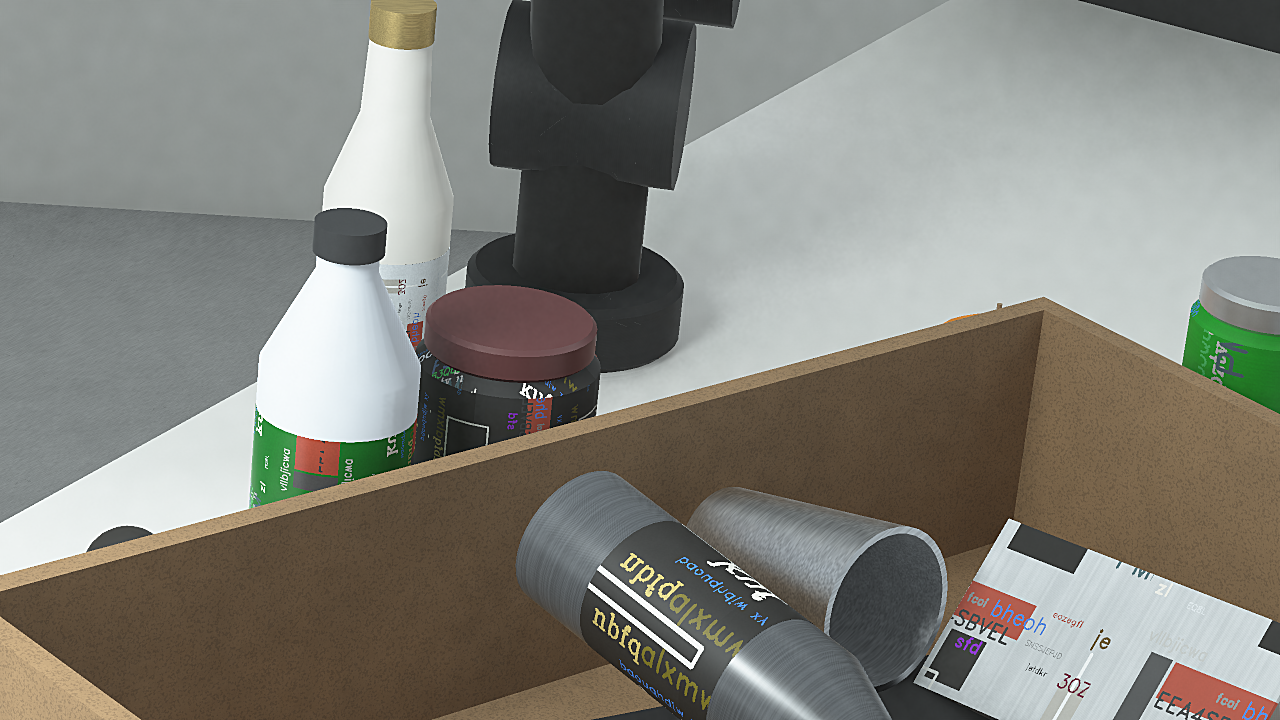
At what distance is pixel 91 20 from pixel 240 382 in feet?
1.572

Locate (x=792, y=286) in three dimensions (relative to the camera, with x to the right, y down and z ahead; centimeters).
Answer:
(8.1, -3.9, 230.6)

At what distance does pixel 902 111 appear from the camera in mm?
2570

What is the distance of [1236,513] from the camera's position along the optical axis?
1928 mm

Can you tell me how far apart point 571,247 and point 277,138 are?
7.231 ft

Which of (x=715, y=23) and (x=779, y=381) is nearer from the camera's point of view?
(x=779, y=381)

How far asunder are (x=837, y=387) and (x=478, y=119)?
2.456 m

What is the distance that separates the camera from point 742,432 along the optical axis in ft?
6.194

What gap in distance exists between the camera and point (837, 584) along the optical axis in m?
1.756

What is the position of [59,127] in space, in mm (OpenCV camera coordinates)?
(-578, -231, 4319)

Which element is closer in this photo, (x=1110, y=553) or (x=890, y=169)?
(x=1110, y=553)

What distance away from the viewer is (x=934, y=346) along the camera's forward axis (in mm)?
1953

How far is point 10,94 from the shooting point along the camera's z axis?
14.112 feet

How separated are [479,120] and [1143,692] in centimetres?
266.9

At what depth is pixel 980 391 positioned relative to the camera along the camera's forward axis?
1.986m

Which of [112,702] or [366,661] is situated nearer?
[112,702]

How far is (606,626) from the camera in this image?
1.669 meters
